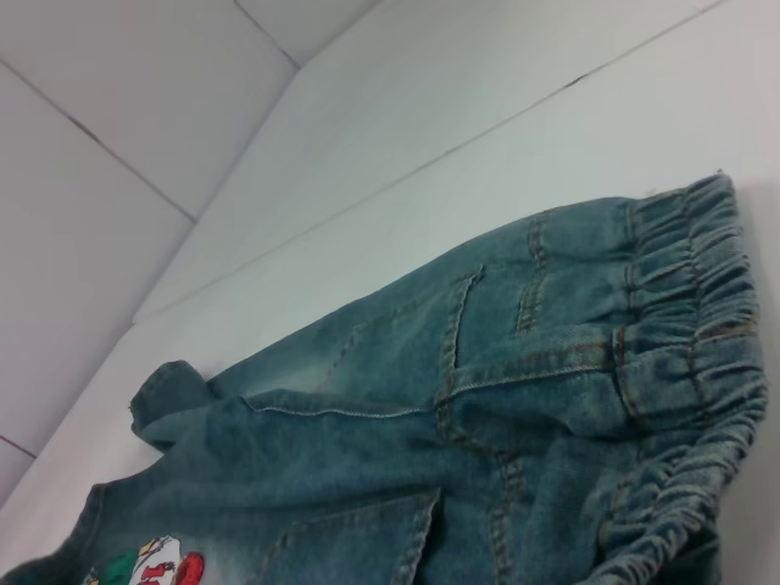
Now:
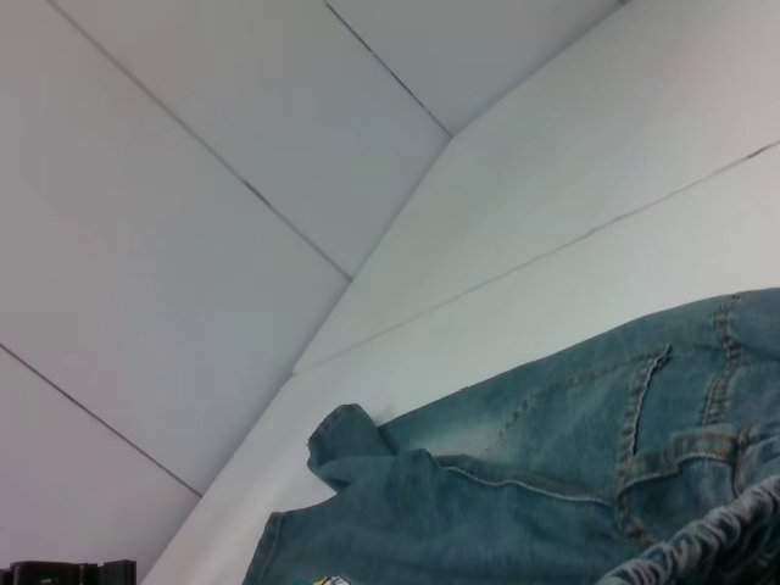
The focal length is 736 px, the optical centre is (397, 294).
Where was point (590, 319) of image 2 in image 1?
[422, 247]
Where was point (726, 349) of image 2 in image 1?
[537, 260]
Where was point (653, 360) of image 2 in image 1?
[469, 279]
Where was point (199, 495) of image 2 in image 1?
[33, 456]
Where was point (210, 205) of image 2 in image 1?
[26, 140]
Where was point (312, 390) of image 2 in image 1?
[152, 338]
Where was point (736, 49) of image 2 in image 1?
out of view
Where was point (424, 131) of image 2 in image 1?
[269, 61]
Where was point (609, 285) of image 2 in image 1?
[442, 212]
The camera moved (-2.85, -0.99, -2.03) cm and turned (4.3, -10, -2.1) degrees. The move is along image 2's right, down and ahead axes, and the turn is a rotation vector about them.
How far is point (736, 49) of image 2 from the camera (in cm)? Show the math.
Match in image 1: out of view, so can't triangulate
Depth by eye: about 63.7 cm
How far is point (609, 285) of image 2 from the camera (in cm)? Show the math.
Match in image 1: (442, 212)
Lens distortion: small
With the camera's turn undone = (442, 212) rotated by (-4.3, 10, 2.1) degrees = (575, 270)
Shift in x = 575 - 609 = -34 px
Pixels from centre = 575 - 397 = 178 px
Depth = (focal length * move right - pixels from centre * move ahead) / shift = (736 * (-2.85) - 178 * (-2.03)) / (-34) = (-2097.6 - (-361.34)) / (-34) = -1736.26 / (-34) = 51.1 cm
